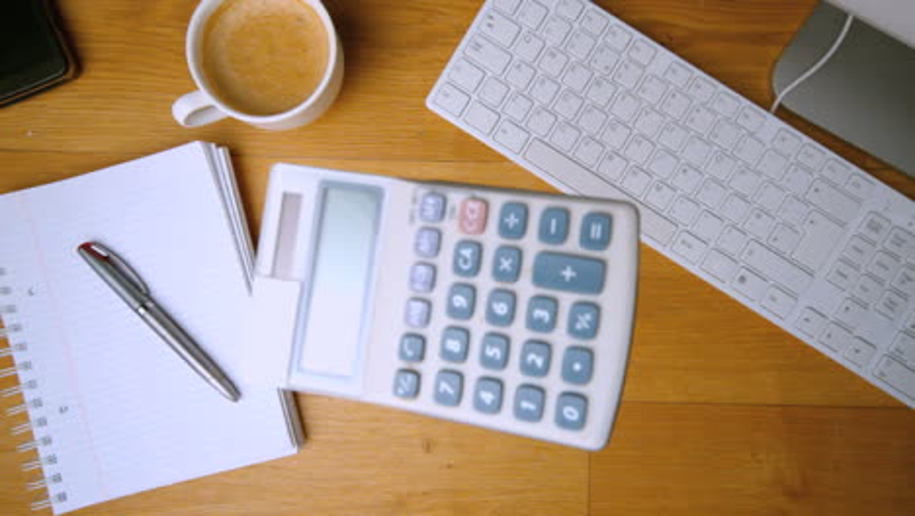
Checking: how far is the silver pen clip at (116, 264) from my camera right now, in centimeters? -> Estimated at 44.2 centimeters.
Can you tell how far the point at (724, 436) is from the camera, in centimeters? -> 44.3 centimeters or so.
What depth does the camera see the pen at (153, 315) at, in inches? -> 17.1 inches.
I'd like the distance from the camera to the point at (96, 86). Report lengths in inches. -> The point at (96, 86) sits about 17.9 inches away.
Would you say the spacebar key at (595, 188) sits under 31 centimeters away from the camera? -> No
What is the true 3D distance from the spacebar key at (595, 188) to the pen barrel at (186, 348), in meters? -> Best guess: 0.241 meters.
